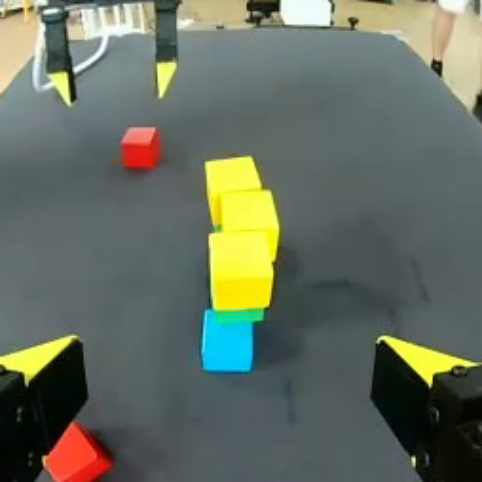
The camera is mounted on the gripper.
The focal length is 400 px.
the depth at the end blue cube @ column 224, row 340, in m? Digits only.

0.229

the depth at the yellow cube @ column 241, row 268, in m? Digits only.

0.193

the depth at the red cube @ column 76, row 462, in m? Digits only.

0.167

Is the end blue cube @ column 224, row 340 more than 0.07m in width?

no

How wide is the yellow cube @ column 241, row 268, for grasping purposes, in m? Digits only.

0.029

